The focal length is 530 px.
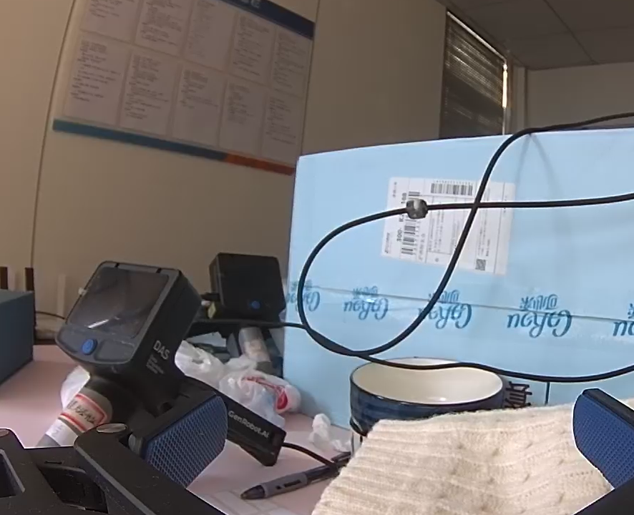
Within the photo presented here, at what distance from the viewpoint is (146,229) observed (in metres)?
1.882

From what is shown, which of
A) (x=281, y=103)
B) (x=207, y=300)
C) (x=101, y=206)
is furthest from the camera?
(x=281, y=103)

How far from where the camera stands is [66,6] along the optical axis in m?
1.583

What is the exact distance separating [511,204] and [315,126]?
2194mm

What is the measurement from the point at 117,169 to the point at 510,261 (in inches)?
65.74

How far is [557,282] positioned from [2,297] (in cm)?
59.3

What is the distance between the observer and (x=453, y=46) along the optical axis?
129.17 inches

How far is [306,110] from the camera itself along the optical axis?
241.4 centimetres

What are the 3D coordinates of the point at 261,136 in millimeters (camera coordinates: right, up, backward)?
(-244, 513, -2237)

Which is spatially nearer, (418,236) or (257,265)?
(418,236)

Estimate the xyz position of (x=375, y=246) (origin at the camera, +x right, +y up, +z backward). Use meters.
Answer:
(0.054, 0.010, -0.494)

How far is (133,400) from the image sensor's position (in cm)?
31.3

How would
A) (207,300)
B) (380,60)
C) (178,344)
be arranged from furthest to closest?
(380,60), (207,300), (178,344)

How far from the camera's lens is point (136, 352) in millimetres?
299

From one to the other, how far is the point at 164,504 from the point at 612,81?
431.3 centimetres

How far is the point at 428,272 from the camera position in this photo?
1.479ft

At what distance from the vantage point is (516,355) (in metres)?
0.386

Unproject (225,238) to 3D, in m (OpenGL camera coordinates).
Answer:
(-0.371, 0.076, -2.134)

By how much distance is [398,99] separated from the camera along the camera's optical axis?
114.10 inches

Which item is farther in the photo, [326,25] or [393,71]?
[393,71]

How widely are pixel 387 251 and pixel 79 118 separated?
156.1 cm

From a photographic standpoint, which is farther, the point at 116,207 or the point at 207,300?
the point at 116,207

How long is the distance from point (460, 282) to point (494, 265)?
3.4 centimetres
